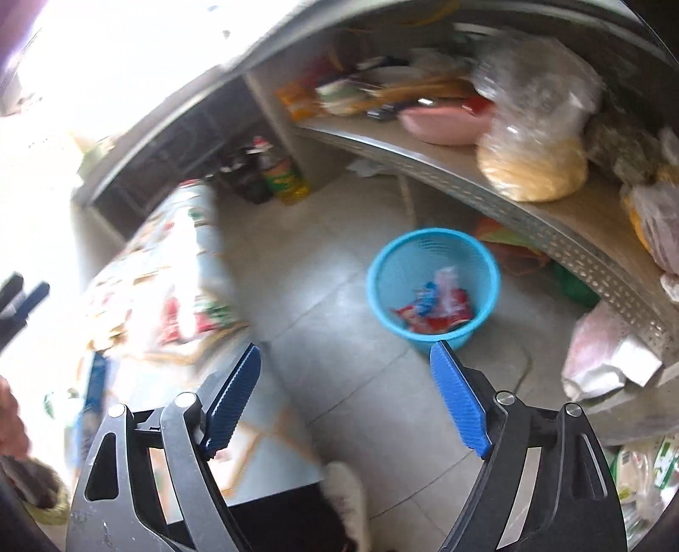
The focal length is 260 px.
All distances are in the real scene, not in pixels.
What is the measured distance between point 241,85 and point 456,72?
1.17 m

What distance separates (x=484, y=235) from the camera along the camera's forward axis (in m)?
0.58

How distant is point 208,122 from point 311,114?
2.311ft

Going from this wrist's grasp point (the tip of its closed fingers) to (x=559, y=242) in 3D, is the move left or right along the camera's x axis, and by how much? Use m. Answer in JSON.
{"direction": "right", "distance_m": 0.291}

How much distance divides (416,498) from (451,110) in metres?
0.76

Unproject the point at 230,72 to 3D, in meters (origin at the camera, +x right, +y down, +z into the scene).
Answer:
(-0.491, -0.872, 0.760)

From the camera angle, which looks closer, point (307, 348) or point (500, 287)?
point (500, 287)

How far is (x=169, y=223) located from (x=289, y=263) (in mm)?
526

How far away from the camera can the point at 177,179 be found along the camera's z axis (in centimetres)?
122.6

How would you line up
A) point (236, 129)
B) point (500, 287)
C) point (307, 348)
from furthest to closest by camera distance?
1. point (236, 129)
2. point (307, 348)
3. point (500, 287)

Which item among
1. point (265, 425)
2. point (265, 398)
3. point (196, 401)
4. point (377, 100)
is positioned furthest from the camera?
point (377, 100)

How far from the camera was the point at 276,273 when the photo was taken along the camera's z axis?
3.082 ft

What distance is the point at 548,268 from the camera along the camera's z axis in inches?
22.57

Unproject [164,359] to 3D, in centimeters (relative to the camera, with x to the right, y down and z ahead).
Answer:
(-18.7, 8.2, 21.1)

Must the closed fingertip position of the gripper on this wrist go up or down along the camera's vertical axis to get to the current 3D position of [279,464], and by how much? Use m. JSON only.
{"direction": "down", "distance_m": 0.102}

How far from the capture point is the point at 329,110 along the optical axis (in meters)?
0.71

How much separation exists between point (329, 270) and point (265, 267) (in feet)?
0.93

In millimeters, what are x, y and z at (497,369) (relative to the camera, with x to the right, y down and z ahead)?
(346, 207, 505)

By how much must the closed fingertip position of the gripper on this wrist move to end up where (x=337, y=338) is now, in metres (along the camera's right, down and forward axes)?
(-0.028, 0.126, 0.575)

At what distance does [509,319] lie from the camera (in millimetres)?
555

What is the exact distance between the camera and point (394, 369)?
601mm

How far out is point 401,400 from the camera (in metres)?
0.55

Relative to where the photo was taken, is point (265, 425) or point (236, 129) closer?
point (265, 425)

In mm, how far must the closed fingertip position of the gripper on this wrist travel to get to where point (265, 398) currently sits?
131

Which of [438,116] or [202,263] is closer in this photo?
[202,263]

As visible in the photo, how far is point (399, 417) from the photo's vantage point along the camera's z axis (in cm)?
53.0

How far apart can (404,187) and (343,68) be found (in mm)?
695
